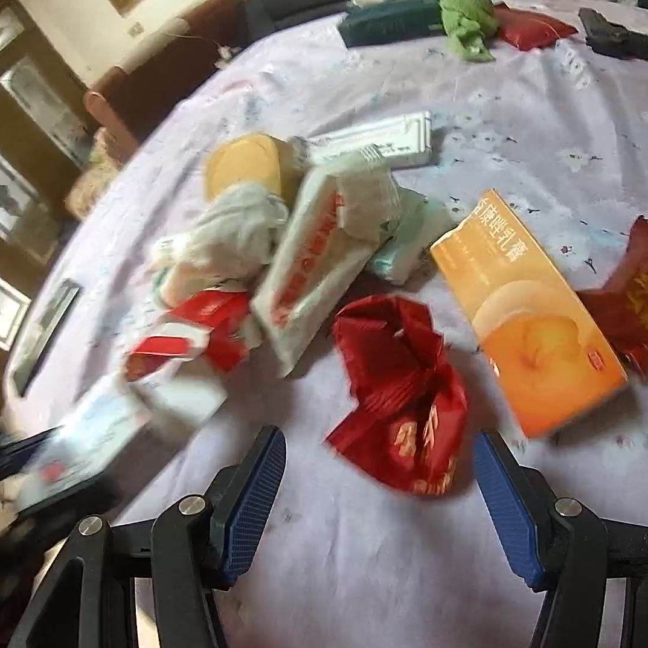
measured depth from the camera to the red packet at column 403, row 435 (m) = 0.15
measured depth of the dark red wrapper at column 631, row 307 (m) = 0.13
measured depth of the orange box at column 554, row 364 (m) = 0.13
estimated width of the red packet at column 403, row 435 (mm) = 47
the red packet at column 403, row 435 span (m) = 0.08
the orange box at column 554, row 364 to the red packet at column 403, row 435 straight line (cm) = 7
